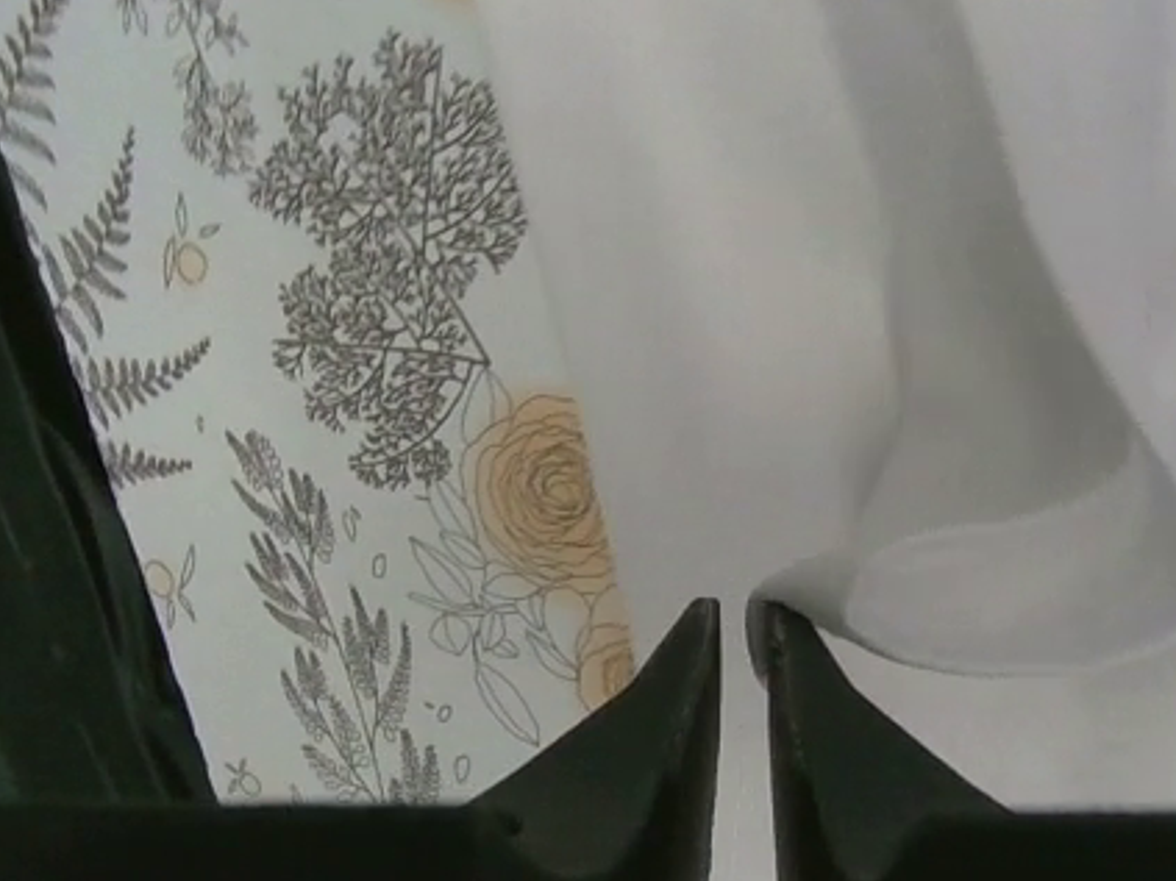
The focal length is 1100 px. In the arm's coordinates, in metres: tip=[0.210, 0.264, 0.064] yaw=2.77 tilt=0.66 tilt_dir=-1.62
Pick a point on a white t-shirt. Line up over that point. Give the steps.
White t-shirt: pixel (1088, 218)
Going straight down, the gripper lands at: (813, 519)
Error right in the picture ≈ 0.044 m
Error up in the picture ≈ 0.053 m
Picture right, in the arm's axes = (cos(yaw), sin(yaw)) = (cos(2.77), sin(2.77)) = (-0.932, 0.363)
Picture up, in the arm's axes = (-sin(yaw), cos(yaw)) = (-0.363, -0.932)
Move = error right × picture right + error up × picture up = 0.044 × (-0.932, 0.363) + 0.053 × (-0.363, -0.932) = (-0.060, -0.033) m
Goal = tip + move = (0.210, 0.264) + (-0.060, -0.033) = (0.150, 0.231) m
Length of the move = √((-0.060)² + (-0.033)²) = 0.068 m
Lined up before the move (within 0.02 m)? 0.068 ≥ 0.02, so no
